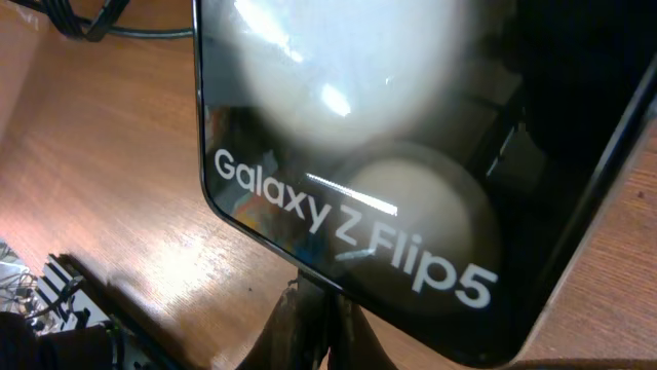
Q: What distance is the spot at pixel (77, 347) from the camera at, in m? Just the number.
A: 0.318
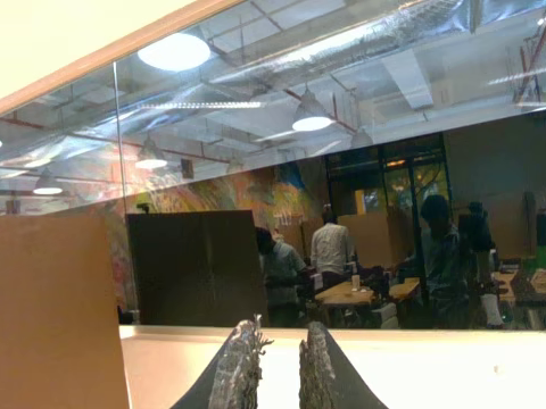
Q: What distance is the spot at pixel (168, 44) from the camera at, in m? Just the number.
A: 1.175
